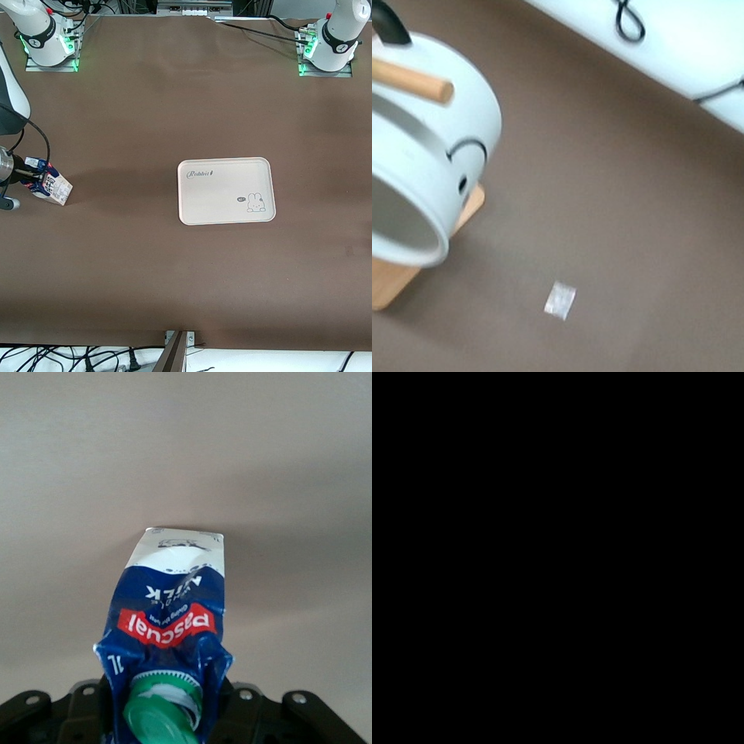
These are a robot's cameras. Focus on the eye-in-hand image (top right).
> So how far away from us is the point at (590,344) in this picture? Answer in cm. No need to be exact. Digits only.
49
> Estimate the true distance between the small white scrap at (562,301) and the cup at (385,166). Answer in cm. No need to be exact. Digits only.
33
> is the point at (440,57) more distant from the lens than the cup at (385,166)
yep
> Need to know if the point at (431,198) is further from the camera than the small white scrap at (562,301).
nope
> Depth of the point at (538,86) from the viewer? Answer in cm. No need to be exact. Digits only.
56
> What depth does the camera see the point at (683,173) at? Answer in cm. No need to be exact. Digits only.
57
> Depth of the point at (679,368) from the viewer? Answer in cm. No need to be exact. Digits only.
50
